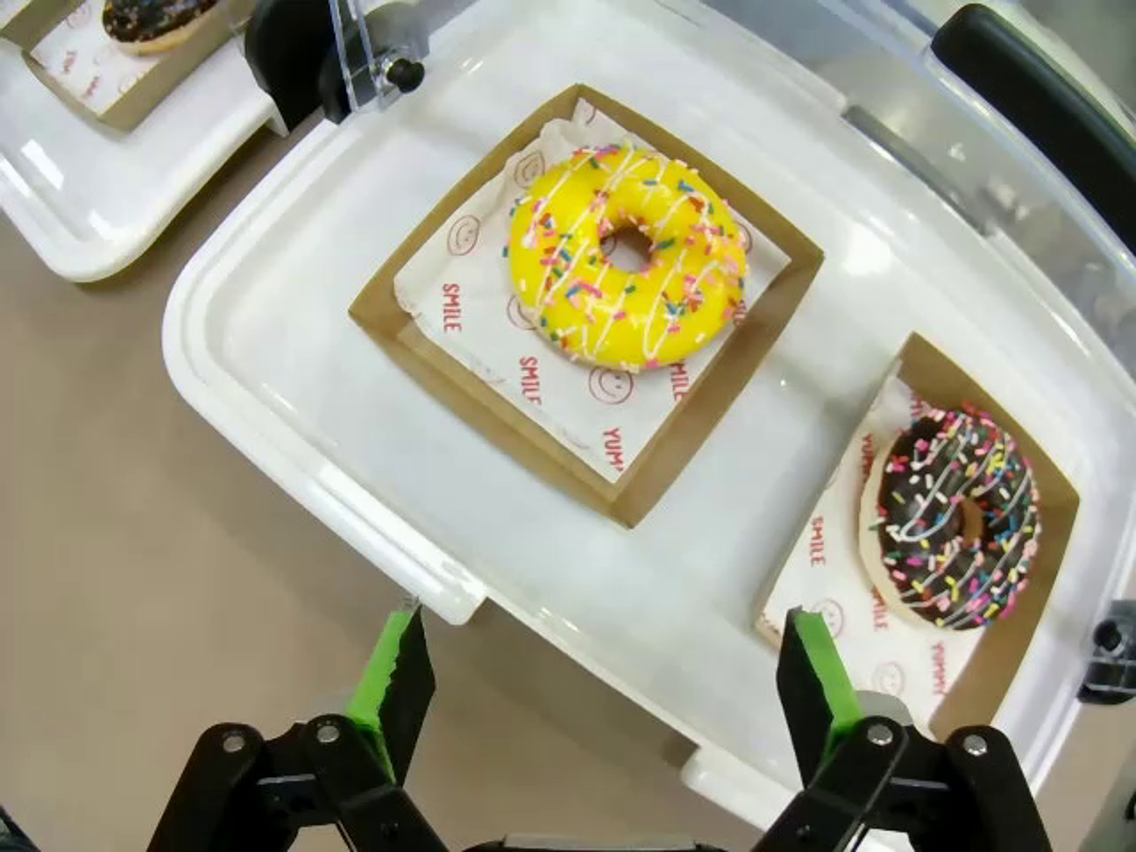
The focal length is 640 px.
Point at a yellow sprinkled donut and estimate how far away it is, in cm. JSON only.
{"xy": [613, 318], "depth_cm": 22.7}
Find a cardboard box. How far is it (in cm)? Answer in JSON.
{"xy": [625, 497], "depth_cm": 24.0}
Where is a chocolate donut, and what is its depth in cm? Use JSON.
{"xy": [948, 504], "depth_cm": 22.1}
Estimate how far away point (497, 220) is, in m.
0.25
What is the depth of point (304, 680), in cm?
23.0
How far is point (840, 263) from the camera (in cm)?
26.4
